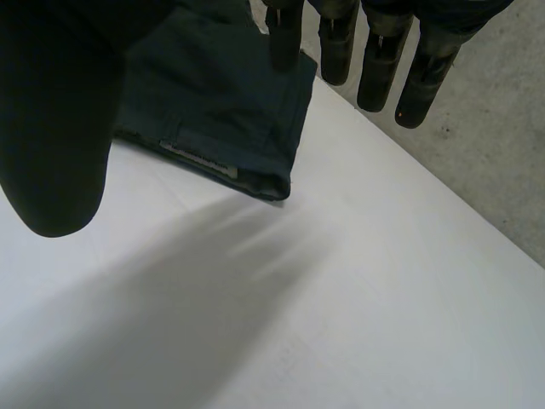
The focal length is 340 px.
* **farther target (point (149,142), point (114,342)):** Point (149,142)
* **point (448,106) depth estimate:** 61.3 centimeters
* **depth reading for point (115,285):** 18.0 centimeters
